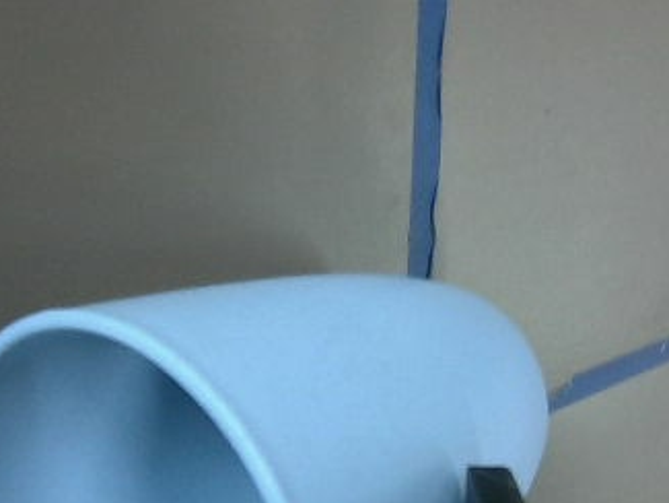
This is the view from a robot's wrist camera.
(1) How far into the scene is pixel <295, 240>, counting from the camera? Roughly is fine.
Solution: 22 centimetres.
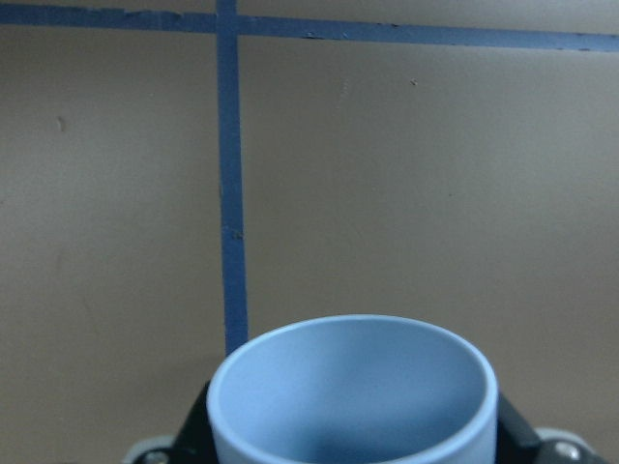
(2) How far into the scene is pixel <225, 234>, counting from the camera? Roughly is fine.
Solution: 20 centimetres.
